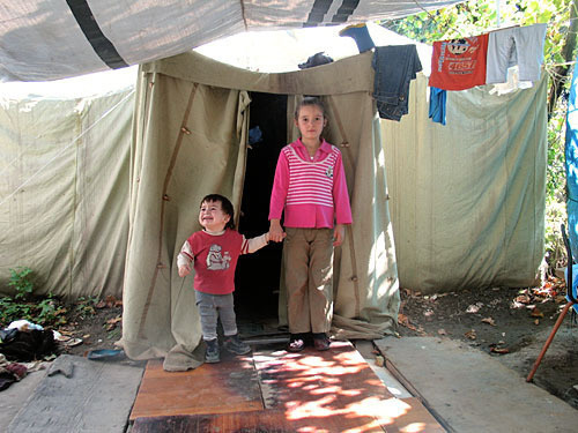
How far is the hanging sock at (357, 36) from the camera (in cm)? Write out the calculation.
Edge pixels: (350, 24), (362, 53)
True size ~ 28.7 cm
Size in pixels = sqrt((362 - 350)**2 + (53 - 24)**2) = 31 px
Focal length ~ 470 px
Distance from the camera = focal length * true size / size in pixels = 470 * 28.7 / 31 = 435.1 cm
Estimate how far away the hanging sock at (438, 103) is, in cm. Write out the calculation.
Edge pixels: (437, 88), (437, 123)
True size ~ 35.6 cm
Size in pixels = 123 - 88 = 35 px
Distance from the camera = focal length * true size / size in pixels = 470 * 35.6 / 35 = 478.1 cm
